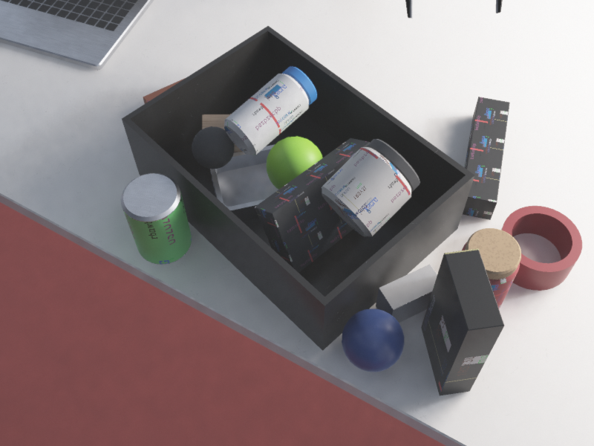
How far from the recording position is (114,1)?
1.228 m

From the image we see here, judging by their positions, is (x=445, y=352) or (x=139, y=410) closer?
(x=445, y=352)

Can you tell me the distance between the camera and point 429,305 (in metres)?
0.833

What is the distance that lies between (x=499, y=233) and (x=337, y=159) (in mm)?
229

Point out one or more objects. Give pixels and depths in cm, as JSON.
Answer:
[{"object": "ball", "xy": [373, 340], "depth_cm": 80.6}, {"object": "box", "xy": [460, 321], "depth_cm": 71.3}]

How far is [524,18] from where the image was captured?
121.1 cm

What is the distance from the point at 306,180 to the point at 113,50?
0.478 meters

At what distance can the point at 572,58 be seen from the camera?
1156 mm

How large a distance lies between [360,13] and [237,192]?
430 mm

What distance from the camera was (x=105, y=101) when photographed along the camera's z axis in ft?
3.654

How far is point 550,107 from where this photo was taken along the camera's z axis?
43.16 inches

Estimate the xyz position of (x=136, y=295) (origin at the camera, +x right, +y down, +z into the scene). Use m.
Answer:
(-0.433, 0.196, 1.919)

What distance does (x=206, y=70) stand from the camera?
3.220ft

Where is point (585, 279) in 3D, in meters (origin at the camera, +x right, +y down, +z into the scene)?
(0.377, 0.073, 0.928)

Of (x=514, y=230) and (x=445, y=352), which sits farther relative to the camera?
(x=514, y=230)

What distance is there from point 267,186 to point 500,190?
0.332m

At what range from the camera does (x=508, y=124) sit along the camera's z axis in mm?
1078

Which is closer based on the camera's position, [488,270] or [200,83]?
[488,270]
